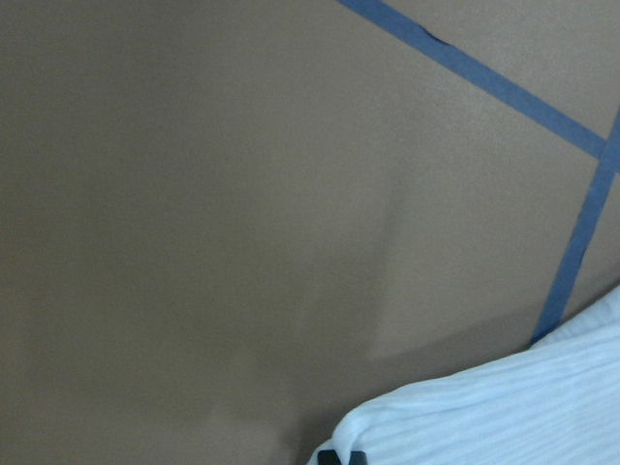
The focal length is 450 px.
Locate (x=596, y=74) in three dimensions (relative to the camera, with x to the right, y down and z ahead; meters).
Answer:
(0.126, -0.071, 0.198)

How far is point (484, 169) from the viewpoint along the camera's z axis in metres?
0.185

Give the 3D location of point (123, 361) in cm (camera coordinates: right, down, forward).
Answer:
(-6.8, 4.6, 16.3)

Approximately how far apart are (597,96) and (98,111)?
0.205 m

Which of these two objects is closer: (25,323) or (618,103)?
(25,323)

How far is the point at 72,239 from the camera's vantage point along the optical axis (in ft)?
0.521

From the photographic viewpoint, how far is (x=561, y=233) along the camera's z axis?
0.191 meters

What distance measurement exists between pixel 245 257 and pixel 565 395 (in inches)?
5.81

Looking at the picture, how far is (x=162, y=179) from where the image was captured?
162mm

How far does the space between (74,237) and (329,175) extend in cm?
9.5

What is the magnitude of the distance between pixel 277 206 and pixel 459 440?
0.393 feet

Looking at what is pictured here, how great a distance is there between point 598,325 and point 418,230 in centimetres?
9.3

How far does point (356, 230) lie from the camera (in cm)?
17.4

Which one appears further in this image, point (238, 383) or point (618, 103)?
point (618, 103)

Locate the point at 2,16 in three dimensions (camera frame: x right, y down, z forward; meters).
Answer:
(-0.106, -0.075, 0.154)

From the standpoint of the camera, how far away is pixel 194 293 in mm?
167

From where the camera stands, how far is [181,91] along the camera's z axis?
0.162 m

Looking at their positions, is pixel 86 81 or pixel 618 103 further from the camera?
pixel 618 103

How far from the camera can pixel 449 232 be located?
0.181 m

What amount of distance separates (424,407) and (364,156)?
0.334 ft

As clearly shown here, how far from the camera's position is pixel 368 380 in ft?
0.587
